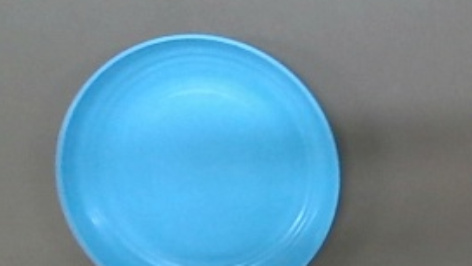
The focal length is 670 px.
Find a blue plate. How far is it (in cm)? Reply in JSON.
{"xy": [200, 172], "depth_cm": 48.6}
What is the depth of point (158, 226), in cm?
49.7
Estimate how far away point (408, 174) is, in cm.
48.9
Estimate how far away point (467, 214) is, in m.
0.50
